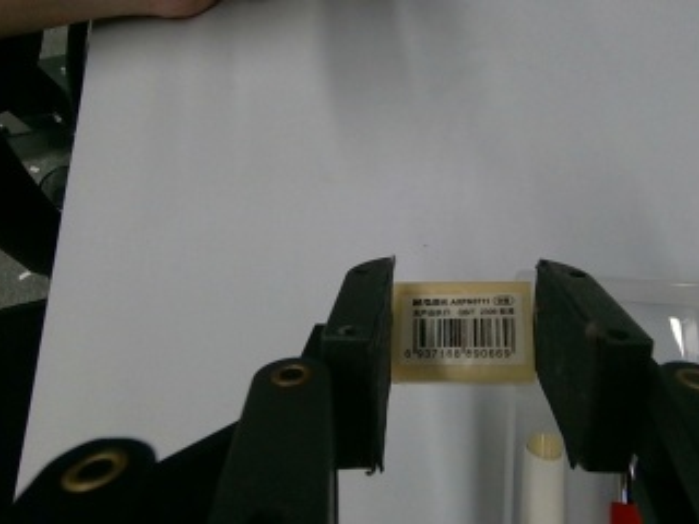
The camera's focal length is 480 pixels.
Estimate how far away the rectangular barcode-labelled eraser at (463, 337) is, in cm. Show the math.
Actual span ~ 1.9 cm
Endpoints: (463, 282), (463, 380)
Span in the image = 380 - 282 = 98 px
Distance = focal length * actual span / span in the image = 480 * 1.9 / 98 = 9.3 cm
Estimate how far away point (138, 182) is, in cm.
22.0
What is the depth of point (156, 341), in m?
0.189
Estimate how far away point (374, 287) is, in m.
0.085
